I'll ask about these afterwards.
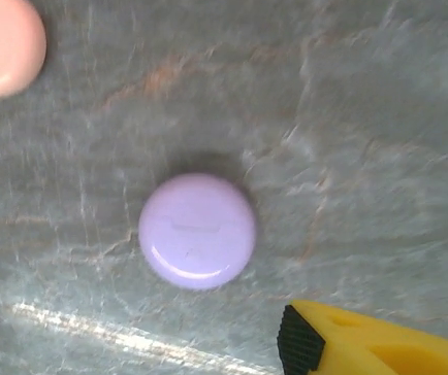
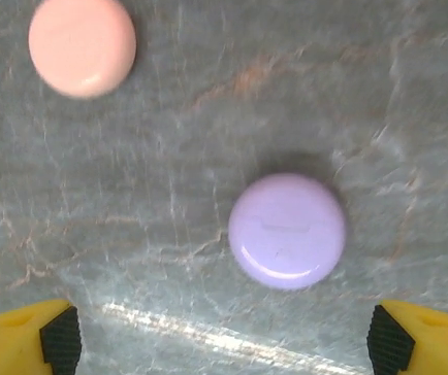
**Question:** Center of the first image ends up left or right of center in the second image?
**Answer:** Right

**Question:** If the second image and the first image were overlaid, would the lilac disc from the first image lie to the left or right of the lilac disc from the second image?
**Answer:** Left

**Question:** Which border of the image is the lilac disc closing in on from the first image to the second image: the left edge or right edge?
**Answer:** Right edge

